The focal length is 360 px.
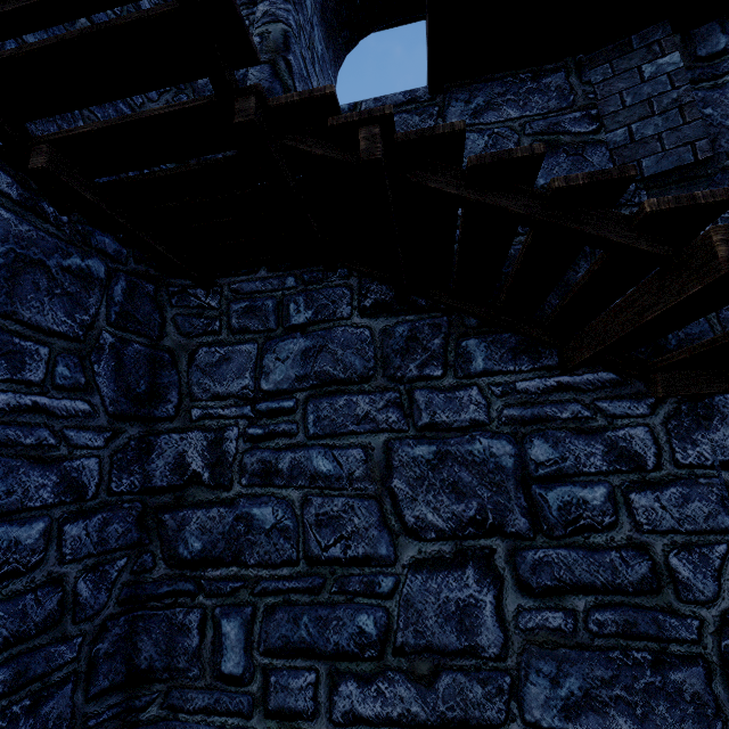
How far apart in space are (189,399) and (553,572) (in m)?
3.46

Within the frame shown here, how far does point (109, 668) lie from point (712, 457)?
16.1 ft

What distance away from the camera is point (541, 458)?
2.89m

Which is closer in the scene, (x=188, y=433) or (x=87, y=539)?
(x=87, y=539)

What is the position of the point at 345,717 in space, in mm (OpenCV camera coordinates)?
(-142, 2656, 2746)

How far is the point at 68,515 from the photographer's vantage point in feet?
9.05

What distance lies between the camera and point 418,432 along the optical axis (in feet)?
10.2

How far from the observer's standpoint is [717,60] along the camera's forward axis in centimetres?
334

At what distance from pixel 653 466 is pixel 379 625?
2.41 m

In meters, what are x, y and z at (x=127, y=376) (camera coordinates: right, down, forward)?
(-2.20, 0.11, 3.38)

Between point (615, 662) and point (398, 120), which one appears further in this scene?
point (398, 120)

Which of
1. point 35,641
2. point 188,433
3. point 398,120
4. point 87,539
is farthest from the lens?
point 398,120

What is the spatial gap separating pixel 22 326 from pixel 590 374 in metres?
4.28

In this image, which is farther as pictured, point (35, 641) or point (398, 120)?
point (398, 120)

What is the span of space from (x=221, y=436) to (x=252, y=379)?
0.60 m

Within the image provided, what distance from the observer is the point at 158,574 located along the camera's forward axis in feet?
10.5

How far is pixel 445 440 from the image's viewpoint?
10.0ft

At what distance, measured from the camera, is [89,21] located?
338 centimetres

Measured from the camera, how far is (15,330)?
2518 millimetres

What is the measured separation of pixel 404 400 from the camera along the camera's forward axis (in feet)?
10.5

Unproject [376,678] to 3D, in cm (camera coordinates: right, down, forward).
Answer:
(9, 238, 276)

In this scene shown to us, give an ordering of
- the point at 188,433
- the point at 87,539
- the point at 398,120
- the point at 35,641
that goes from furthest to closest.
the point at 398,120, the point at 188,433, the point at 87,539, the point at 35,641

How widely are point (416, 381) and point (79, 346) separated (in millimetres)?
2808
